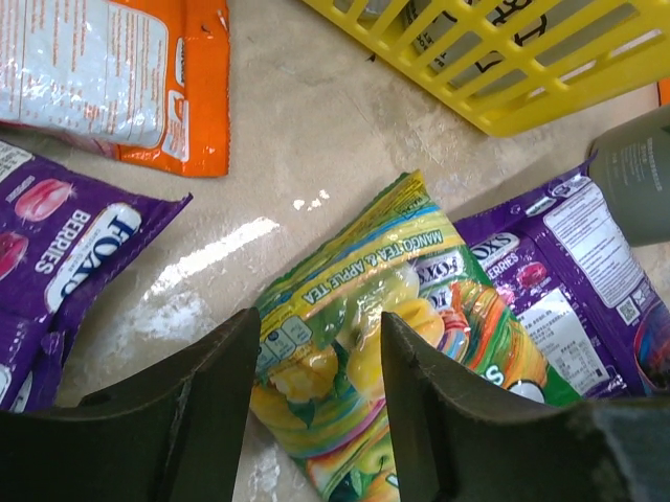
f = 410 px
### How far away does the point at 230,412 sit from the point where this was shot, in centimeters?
~10.6 cm.

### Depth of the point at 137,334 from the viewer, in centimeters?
~16.7 cm.

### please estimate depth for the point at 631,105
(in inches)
~12.4 in.

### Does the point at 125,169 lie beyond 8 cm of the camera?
Yes.

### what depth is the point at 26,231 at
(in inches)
~5.0 in.

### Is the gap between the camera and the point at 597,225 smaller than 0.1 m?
No.

